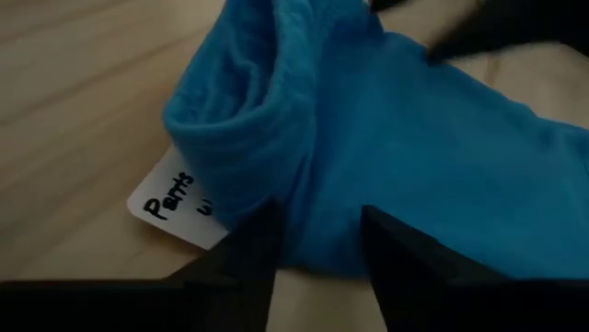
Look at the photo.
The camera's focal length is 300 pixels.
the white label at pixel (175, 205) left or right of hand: Left.
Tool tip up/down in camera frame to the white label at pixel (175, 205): Up.
